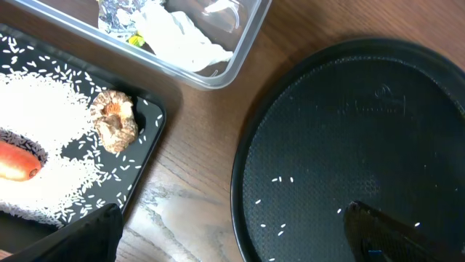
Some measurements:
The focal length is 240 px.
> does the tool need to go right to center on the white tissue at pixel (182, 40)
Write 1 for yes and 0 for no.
0
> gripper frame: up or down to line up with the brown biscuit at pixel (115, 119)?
In the end effector's frame, the vertical direction toward the brown biscuit at pixel (115, 119) is down.
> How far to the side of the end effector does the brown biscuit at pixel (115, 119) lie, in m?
My estimate is 0.123 m left.
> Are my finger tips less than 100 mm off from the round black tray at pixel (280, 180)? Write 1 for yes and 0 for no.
0
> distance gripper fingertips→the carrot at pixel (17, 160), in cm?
The fingertips are 24.8 cm from the carrot at pixel (17, 160).
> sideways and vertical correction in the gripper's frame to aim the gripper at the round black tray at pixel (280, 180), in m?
To line the gripper up with the round black tray at pixel (280, 180) in its own frame, it should move 0.054 m right and 0.103 m down.
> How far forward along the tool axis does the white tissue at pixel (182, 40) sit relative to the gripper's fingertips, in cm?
Around 19.0 cm to go.
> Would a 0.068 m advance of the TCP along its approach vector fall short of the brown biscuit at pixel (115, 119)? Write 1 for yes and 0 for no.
1
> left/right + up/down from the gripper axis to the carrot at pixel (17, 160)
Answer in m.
Aligning the claw with the carrot at pixel (17, 160) in the end effector's frame takes 0.211 m left and 0.053 m down.
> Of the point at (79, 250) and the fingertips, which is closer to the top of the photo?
The fingertips are nearer the top of the photo than the point at (79, 250).
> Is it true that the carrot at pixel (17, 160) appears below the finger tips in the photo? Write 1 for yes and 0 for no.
0.
